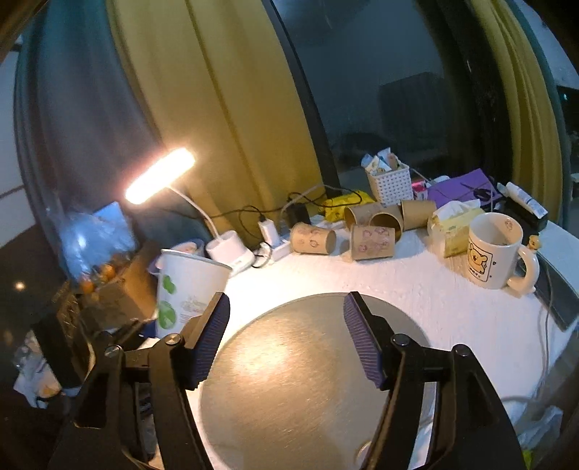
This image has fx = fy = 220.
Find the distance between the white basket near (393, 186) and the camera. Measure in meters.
The white basket near (393, 186) sits 0.489 m from the camera.

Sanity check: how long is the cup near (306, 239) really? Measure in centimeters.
Judging from the image, the cup near (306, 239) is about 10.3 cm long.

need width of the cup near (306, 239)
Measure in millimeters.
The estimated width of the cup near (306, 239) is 60 mm.

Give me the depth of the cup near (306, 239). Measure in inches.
From where the picture was taken, the cup near (306, 239) is about 19.0 in away.

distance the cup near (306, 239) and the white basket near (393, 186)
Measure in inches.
Taking depth into account, the cup near (306, 239) and the white basket near (393, 186) are 9.9 in apart.

